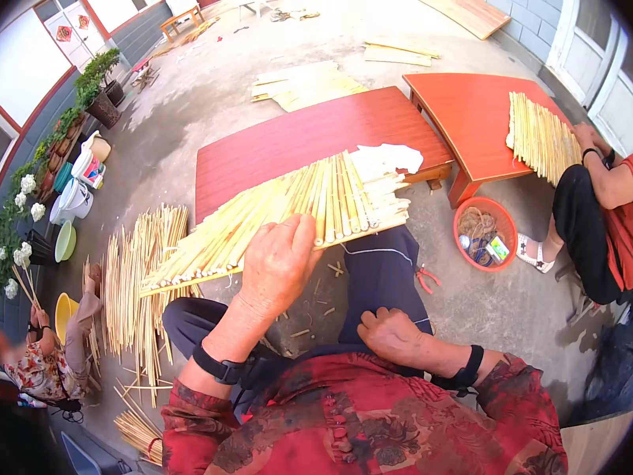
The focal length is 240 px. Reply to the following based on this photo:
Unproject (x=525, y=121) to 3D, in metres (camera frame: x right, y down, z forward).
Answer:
(0.811, -0.441, 0.593)

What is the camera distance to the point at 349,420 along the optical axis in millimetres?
204

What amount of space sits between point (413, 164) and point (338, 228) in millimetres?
534

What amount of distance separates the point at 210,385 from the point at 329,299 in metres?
0.592

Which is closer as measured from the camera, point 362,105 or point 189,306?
point 189,306

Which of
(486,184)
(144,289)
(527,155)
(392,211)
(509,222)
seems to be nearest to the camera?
(392,211)

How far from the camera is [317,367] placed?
35.6cm

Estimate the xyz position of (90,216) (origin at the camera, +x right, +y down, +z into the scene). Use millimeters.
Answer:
(-1863, -170, 1345)

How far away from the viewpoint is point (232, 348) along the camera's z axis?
249 millimetres

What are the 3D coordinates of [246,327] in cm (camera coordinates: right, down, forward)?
(-7.9, 10.2, 25.6)

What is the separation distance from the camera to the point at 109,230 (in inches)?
46.74

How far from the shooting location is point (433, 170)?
2.348 feet

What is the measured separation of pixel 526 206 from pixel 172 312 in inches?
49.86

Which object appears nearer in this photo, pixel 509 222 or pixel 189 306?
pixel 189 306

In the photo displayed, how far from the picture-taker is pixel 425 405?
7.89 inches

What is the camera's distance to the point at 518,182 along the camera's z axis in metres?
0.763

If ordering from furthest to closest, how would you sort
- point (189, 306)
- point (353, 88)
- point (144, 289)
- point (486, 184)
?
point (353, 88) > point (486, 184) > point (189, 306) > point (144, 289)

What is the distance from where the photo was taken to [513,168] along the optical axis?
1.905 ft

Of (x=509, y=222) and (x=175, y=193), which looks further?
(x=175, y=193)

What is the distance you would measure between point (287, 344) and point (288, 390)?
46.1 centimetres

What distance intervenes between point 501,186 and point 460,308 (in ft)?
1.781

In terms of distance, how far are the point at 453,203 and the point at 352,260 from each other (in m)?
0.588

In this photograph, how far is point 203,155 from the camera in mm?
895
